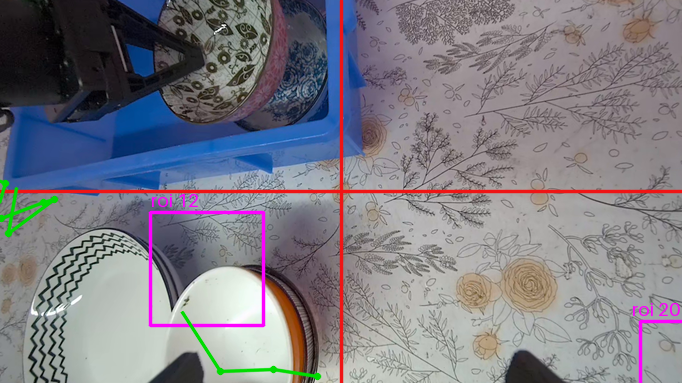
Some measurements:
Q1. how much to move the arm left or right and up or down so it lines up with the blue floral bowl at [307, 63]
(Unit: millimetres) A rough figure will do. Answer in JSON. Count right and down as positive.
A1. {"right_mm": -44, "down_mm": -52}

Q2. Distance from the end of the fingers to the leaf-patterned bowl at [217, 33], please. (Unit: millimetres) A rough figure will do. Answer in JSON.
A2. {"value_mm": 278}

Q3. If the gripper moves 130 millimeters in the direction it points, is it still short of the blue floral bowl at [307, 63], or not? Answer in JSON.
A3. {"value": true}

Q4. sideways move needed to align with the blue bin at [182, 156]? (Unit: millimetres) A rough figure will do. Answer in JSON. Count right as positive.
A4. {"right_mm": -132}

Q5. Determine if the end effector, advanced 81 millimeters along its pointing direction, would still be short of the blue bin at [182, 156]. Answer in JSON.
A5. {"value": true}

